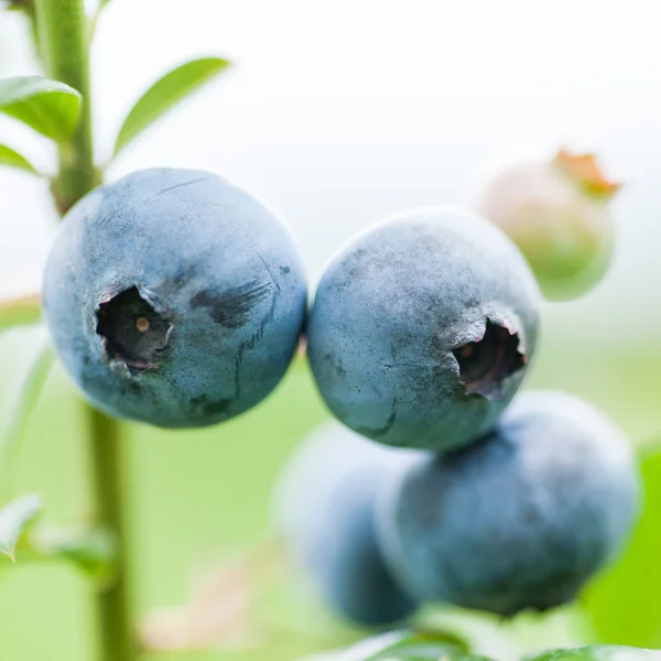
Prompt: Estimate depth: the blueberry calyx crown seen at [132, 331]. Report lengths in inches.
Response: ~3.5 in.

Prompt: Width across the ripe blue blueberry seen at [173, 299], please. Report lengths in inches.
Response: ~0.6 in.

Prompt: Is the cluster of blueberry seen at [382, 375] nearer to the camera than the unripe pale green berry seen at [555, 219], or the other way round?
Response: The cluster of blueberry.

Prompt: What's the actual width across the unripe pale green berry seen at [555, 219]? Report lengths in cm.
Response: ~0.9 cm.

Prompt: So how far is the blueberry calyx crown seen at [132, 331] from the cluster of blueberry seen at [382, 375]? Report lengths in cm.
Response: ~1.5 cm.

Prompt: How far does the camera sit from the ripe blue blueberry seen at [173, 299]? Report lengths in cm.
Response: ~8.7 cm.

